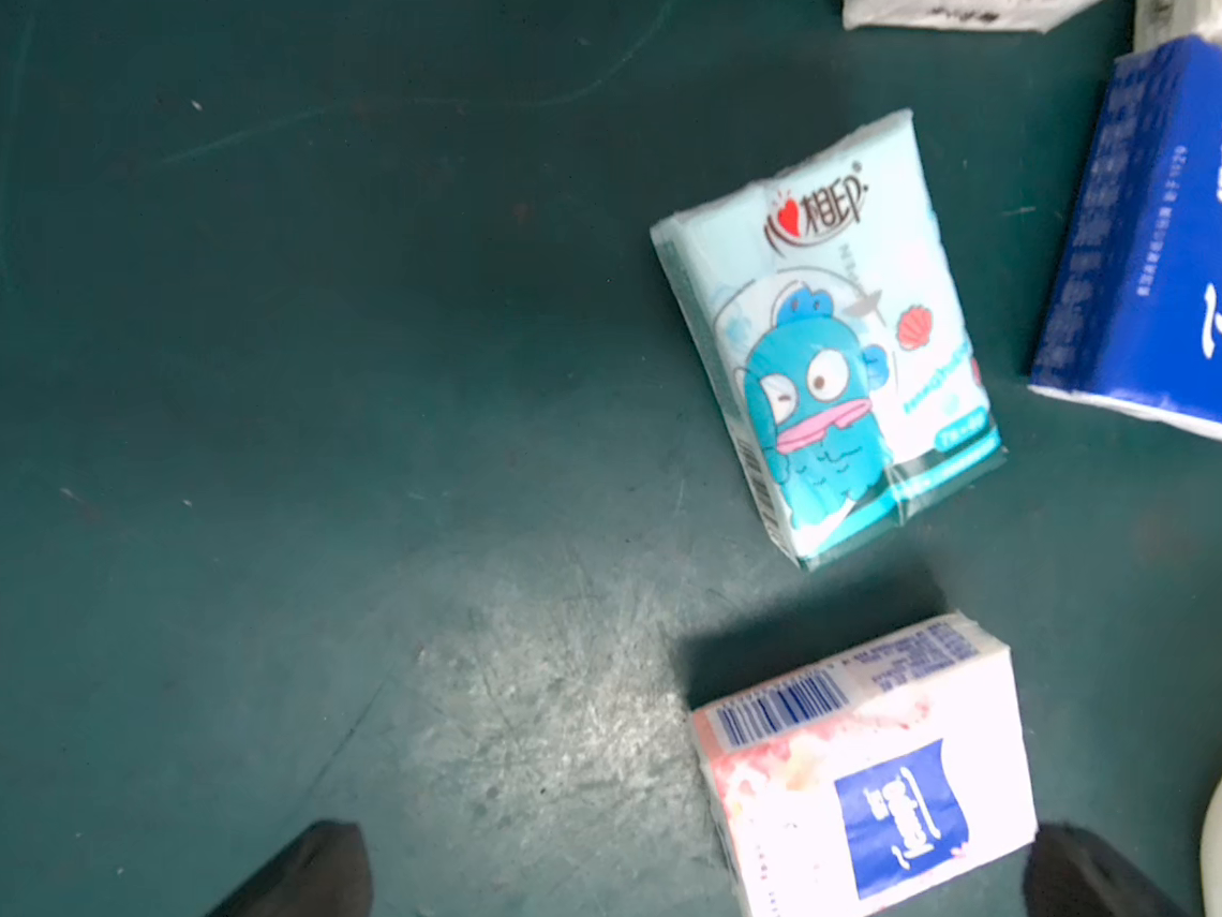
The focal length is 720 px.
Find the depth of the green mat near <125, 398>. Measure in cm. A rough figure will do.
14 centimetres from the camera.
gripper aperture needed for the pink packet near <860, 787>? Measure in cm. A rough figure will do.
roughly 7 centimetres
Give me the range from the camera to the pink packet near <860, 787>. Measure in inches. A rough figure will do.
It's 6 inches away.
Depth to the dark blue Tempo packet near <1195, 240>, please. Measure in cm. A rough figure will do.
Roughly 15 centimetres from the viewpoint.
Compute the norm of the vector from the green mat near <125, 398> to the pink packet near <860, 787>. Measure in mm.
Around 166 millimetres.
